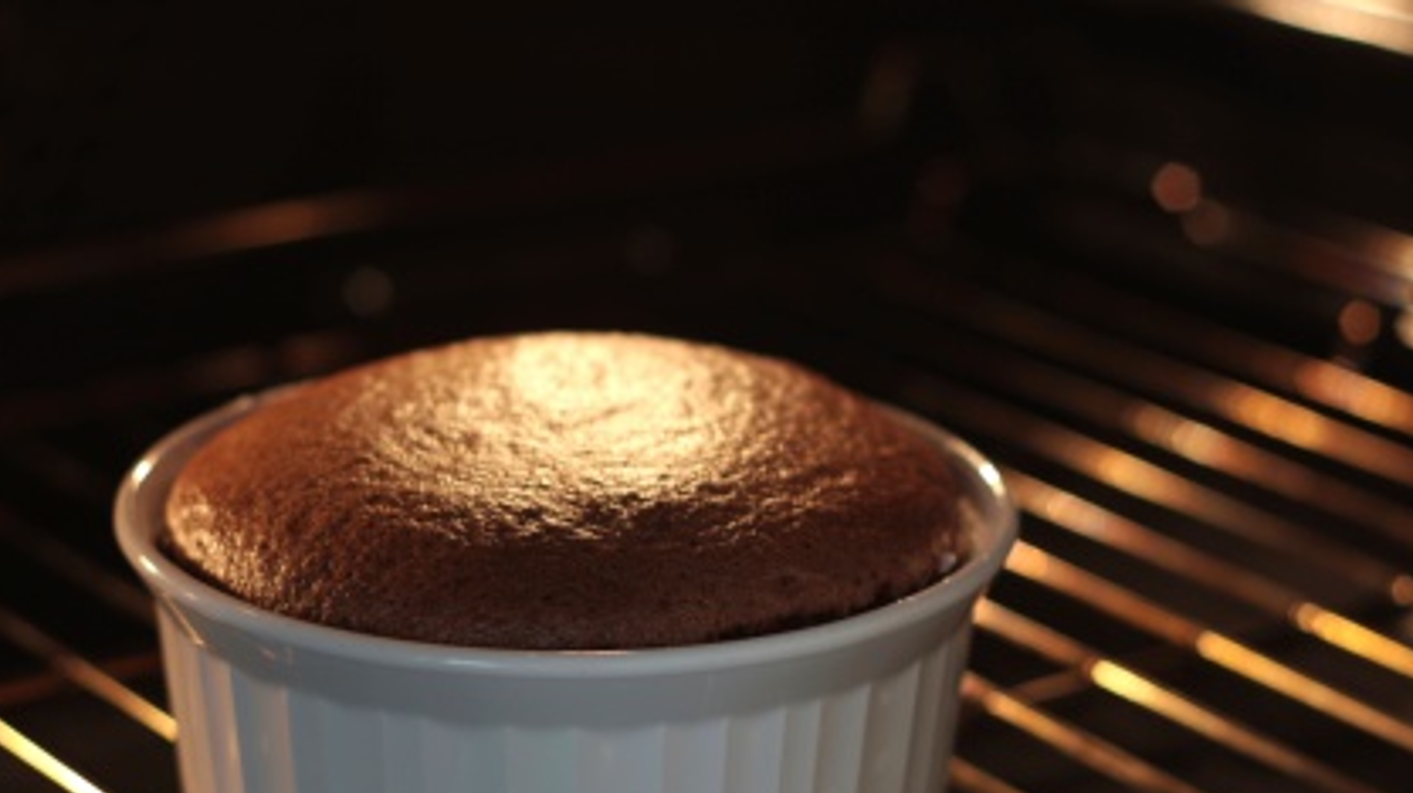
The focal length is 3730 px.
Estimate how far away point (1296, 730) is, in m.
0.632
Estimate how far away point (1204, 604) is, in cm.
67.6
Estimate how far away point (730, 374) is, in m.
0.560
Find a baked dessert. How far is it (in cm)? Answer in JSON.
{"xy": [570, 496], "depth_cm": 51.4}
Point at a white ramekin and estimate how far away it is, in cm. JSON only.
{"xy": [557, 767], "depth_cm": 50.1}
